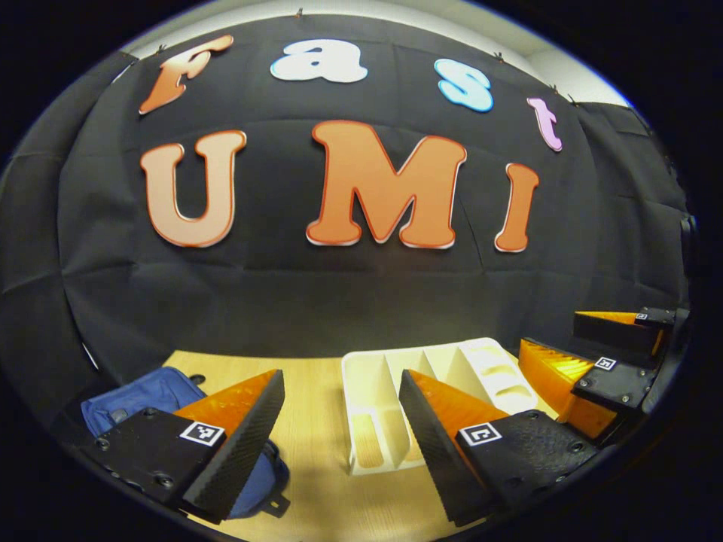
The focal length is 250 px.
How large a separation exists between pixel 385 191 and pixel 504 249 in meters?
0.431

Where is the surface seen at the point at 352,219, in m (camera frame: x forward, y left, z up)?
(0.530, 0.020, 0.132)

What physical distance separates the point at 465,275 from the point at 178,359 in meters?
0.970

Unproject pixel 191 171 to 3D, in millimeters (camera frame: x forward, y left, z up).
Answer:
(418, 391, 275)

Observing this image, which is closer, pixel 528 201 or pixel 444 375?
pixel 444 375

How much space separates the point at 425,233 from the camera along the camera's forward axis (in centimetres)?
57.8

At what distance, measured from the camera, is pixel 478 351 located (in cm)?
46.6

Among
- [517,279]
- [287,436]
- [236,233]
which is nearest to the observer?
[287,436]

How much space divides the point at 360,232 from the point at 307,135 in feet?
0.931

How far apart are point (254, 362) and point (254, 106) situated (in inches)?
31.88

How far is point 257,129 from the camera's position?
1.350 feet

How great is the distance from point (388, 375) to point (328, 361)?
1.019 feet

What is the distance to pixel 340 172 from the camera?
480 millimetres

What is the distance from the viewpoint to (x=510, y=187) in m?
0.571

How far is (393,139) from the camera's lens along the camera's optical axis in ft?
1.552

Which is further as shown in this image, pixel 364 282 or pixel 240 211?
pixel 364 282

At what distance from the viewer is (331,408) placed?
49.9 cm

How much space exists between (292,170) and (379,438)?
0.694 metres

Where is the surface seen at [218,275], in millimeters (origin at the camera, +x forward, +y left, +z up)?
(543, 369, -10)

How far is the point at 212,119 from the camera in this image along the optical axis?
372mm

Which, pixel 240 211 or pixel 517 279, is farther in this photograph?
pixel 517 279

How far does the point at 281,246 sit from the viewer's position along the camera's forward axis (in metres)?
0.538

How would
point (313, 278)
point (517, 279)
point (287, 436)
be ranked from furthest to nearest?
1. point (517, 279)
2. point (313, 278)
3. point (287, 436)
